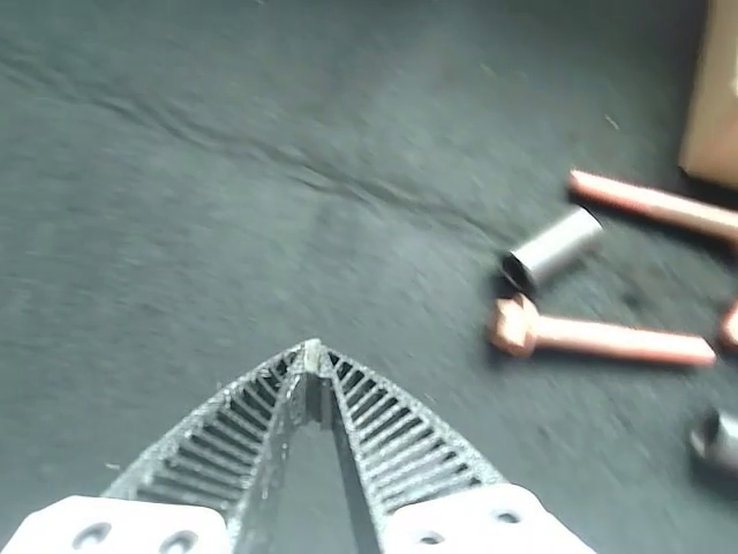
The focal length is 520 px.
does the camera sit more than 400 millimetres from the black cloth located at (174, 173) nope
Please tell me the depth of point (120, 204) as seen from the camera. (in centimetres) about 20.0 centimetres
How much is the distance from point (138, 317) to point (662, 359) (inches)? about 7.0 inches
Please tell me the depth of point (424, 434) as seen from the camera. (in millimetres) about 97 millimetres
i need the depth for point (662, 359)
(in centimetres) about 17.3 centimetres
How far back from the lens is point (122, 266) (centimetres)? about 18.9 centimetres
